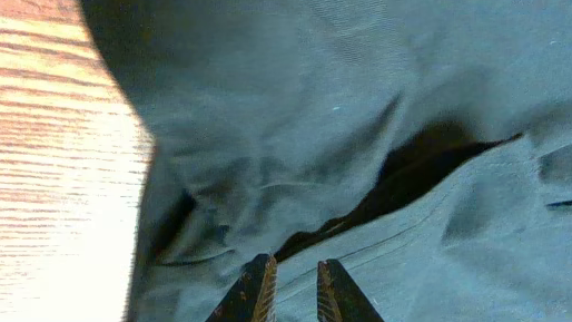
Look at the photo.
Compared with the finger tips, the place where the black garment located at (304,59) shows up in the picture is higher.
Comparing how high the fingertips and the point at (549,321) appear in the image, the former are higher.
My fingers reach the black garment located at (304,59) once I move 0.1 inches right, 1.4 inches up and 3.5 inches forward.
